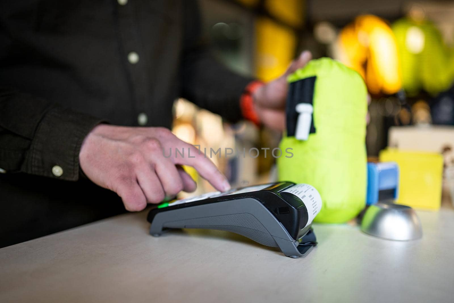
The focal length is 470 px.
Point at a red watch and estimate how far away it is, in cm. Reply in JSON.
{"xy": [250, 102], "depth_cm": 81.2}
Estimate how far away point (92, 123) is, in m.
0.55
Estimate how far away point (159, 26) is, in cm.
76.9
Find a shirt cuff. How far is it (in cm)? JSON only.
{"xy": [58, 144], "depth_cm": 54.7}
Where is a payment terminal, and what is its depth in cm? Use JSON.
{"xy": [249, 214], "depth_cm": 49.5}
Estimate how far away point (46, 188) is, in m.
0.65
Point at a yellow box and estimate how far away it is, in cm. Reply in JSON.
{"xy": [417, 177], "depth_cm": 69.2}
